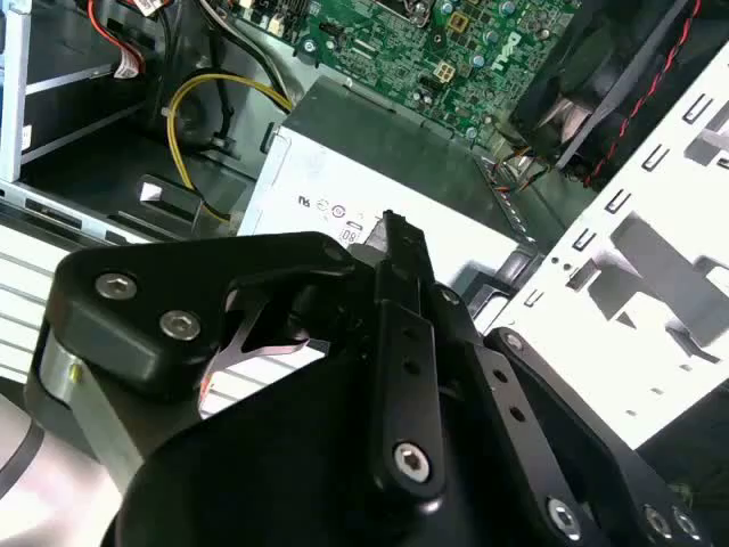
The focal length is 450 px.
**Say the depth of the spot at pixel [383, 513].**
6.2 cm

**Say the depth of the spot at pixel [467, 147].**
35.2 cm

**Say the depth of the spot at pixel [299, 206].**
22.0 cm

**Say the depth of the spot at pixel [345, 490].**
6.6 cm

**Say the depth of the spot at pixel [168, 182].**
22.3 cm

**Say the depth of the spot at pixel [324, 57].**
31.5 cm

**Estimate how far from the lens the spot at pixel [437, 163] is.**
27.7 cm

